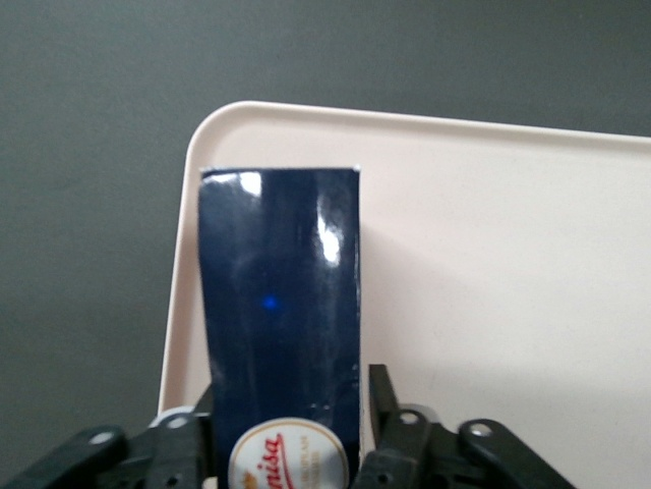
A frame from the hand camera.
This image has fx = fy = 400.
How far ahead along the tool axis is the tray at column 488, row 256 from the TCP (centimeters)? The tray at column 488, row 256 is 5.1 centimeters ahead.
Test item: indicate whether the tray at column 488, row 256 is located left or right of the gripper. That's right.
From the end effector's own viewpoint, up or down to point at the cookie box at column 280, row 295? Move up in the image.
